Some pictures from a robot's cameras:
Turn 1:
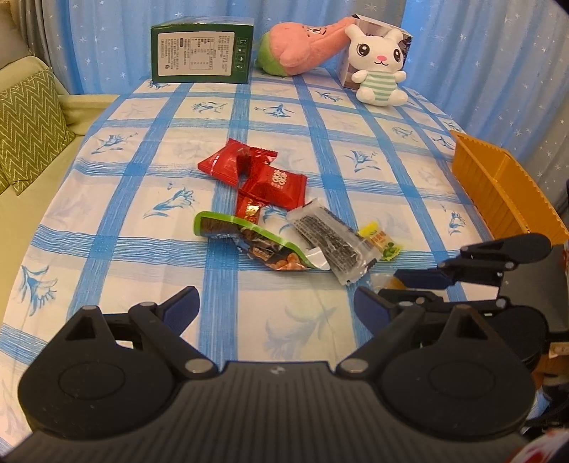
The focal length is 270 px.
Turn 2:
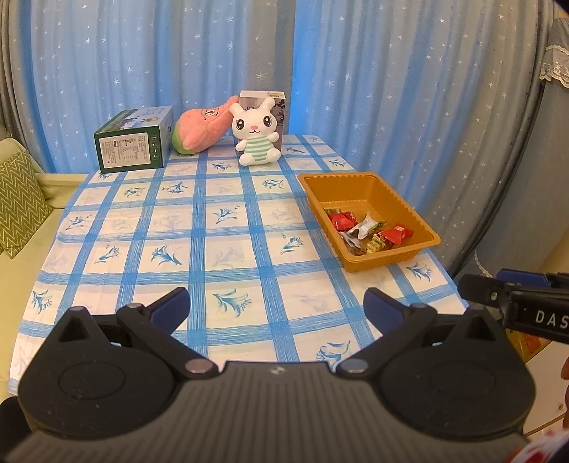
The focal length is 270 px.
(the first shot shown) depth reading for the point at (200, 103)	15 in.
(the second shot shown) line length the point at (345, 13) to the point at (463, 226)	45 in.
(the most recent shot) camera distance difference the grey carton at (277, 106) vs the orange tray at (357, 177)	4 in.
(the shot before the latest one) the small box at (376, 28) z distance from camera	17 in.
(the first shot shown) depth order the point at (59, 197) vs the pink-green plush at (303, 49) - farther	The pink-green plush at (303, 49).
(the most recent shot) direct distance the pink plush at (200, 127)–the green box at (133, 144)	8 in.
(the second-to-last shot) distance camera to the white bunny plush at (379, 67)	17 in.
